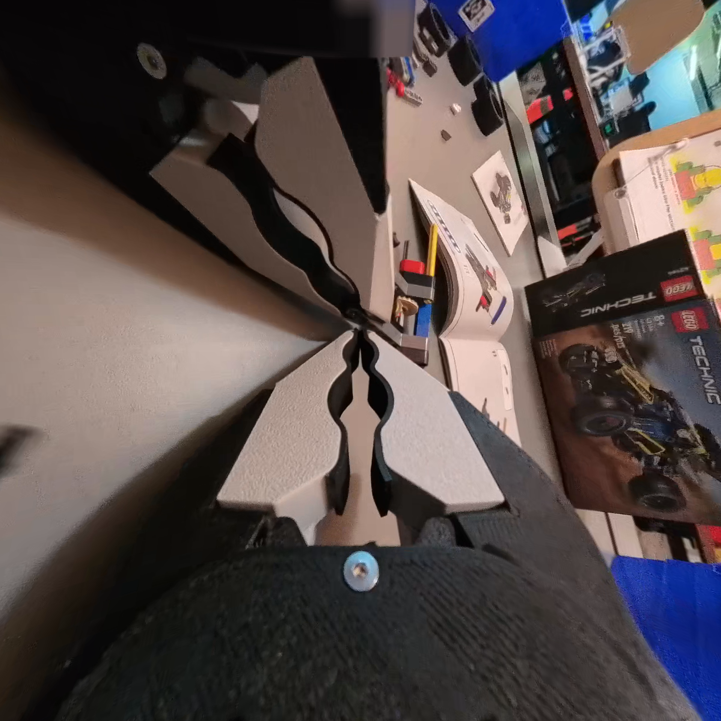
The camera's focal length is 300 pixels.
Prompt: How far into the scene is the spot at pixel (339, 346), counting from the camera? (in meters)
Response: 0.117m.

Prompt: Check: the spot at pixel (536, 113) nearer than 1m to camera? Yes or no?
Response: No.

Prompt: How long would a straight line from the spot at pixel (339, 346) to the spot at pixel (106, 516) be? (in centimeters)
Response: 8.7cm.

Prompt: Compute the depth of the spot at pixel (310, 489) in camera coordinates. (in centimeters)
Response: 6.7cm.

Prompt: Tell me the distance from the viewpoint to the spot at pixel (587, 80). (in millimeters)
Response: 1432mm.

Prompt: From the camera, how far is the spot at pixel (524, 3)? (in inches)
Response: 14.7in.

